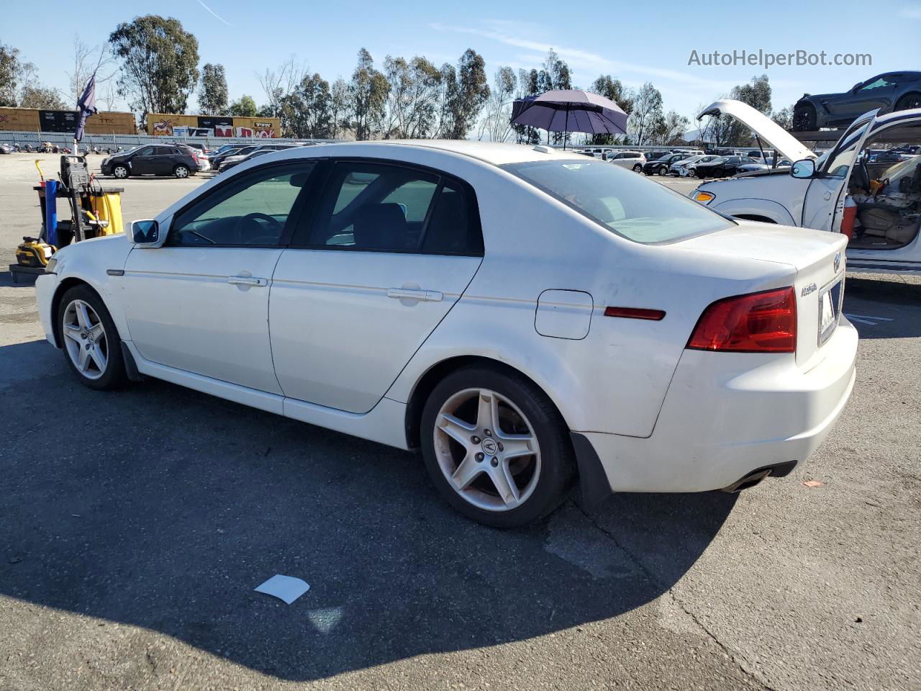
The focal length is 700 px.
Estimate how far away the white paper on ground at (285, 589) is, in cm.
267.8
